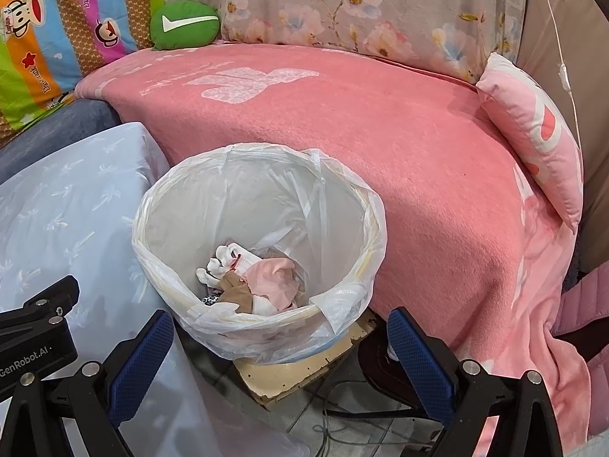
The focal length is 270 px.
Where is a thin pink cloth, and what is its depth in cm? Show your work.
Position in the image: (270, 277)
Endpoints: (252, 265), (297, 292)
Apparent size = √((297 − 252)² + (292 − 265)²) = 52 px
Physical size ≈ 8.6 cm
Distance from the camera = focal length × physical size / apparent size = 270 × 8.6 / 52 = 44.7 cm
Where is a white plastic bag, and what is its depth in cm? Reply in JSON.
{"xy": [301, 206], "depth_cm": 36.2}
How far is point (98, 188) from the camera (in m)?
0.319
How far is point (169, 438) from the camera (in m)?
0.136
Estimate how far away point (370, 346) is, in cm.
46.4
